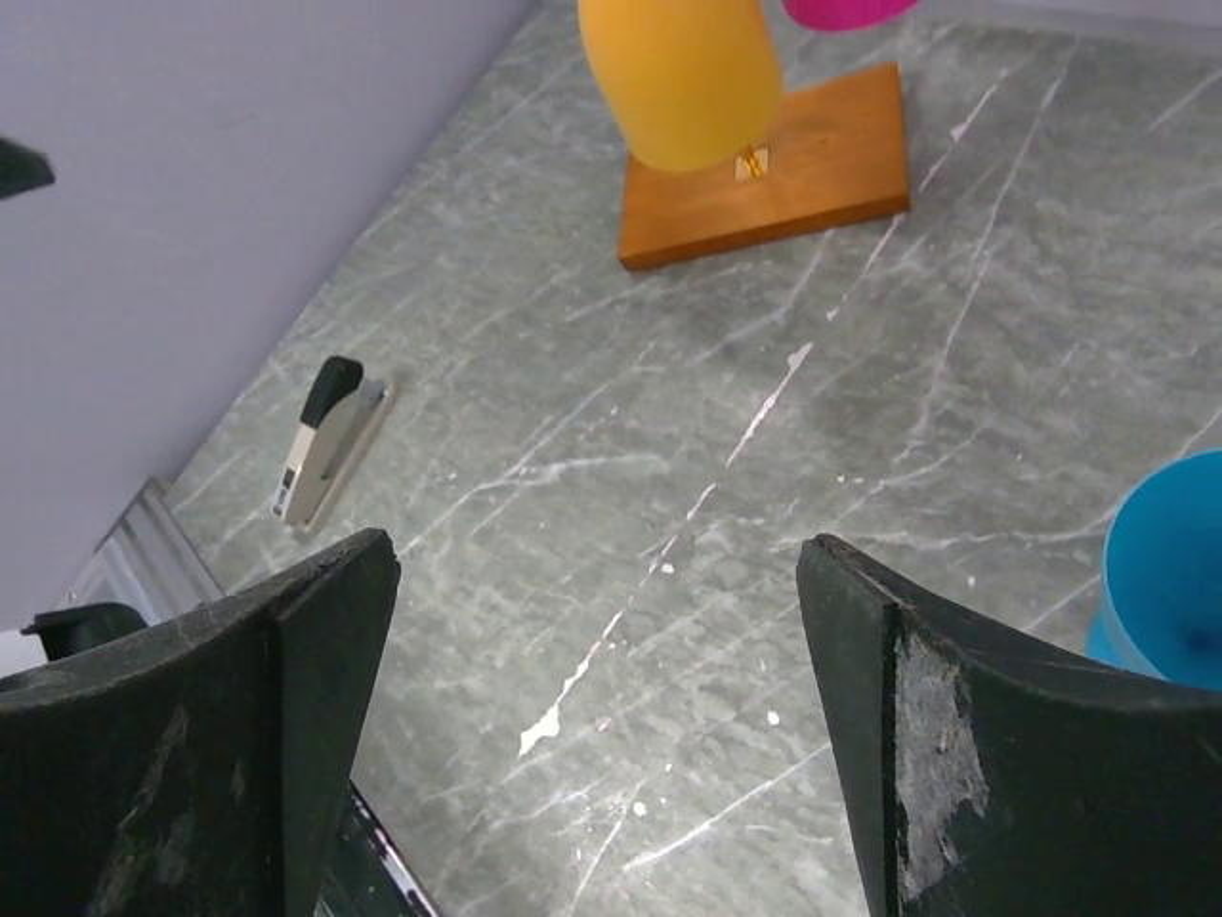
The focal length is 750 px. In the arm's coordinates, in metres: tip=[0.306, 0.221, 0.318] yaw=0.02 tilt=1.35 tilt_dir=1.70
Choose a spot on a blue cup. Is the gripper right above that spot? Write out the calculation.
Blue cup: pixel (1156, 629)
Spot straight below the gripper: (872, 709)
Offset right in the picture ≈ 0.127 m
Offset up in the picture ≈ 0.019 m
Picture right, in the arm's axes = (cos(yaw), sin(yaw)) = (cos(0.02), sin(0.02)) = (1.000, 0.020)
Picture up, in the arm's axes = (-sin(yaw), cos(yaw)) = (-0.020, 1.000)
Move = offset right * picture right + offset up * picture up = 0.127 * (1.000, 0.020) + 0.019 * (-0.020, 1.000) = (0.127, 0.022) m
New position = tip + move = (0.306, 0.221) + (0.127, 0.022) = (0.433, 0.243) m
Length of the move = sqrt(0.127^2 + 0.022^2) = 0.129 m
Lined up (within 0.02 m)? 0.129 >= 0.02, so no
